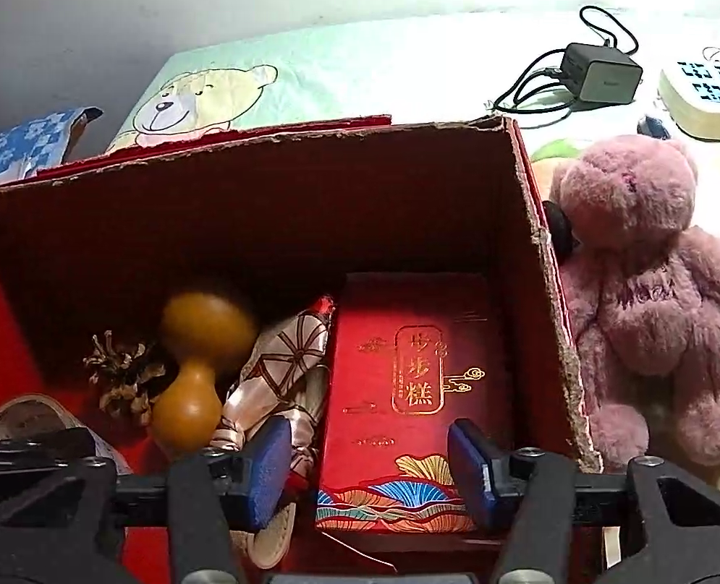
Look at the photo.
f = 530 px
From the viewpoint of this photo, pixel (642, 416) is 22 cm away.
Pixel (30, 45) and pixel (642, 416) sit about 81 cm from each other.
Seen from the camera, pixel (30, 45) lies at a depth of 60 cm.
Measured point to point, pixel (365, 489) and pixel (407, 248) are 12 cm apart.
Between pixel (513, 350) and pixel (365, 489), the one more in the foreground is pixel (365, 489).
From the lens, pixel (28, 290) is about 30 cm away.
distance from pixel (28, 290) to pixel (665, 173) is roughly 35 cm
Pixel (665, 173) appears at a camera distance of 20 cm.
